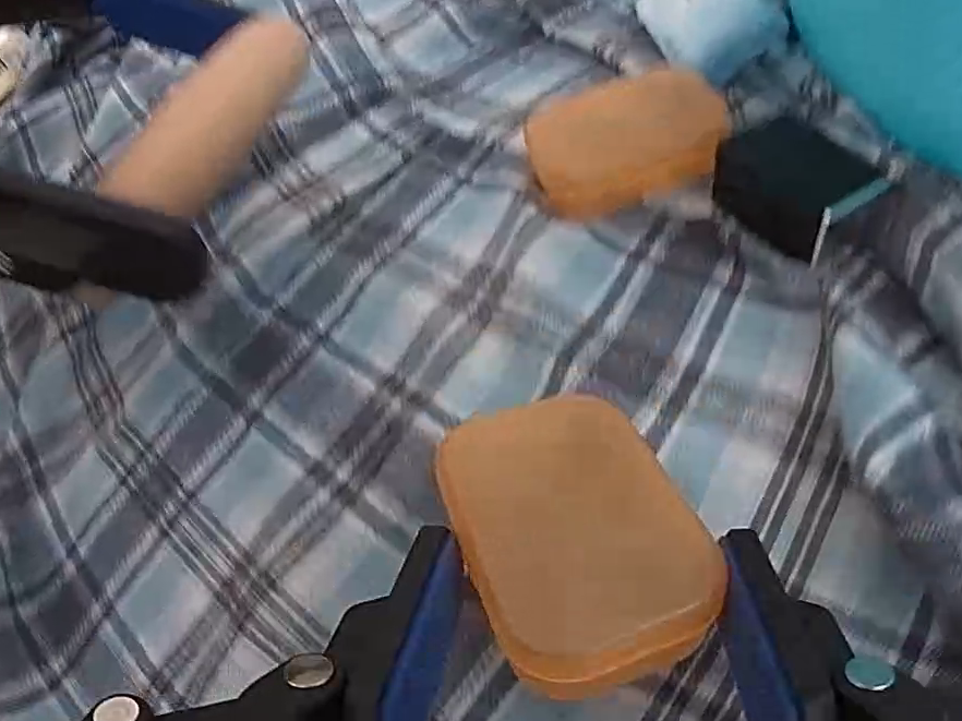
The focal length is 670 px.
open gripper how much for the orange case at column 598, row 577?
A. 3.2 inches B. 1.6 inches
B.
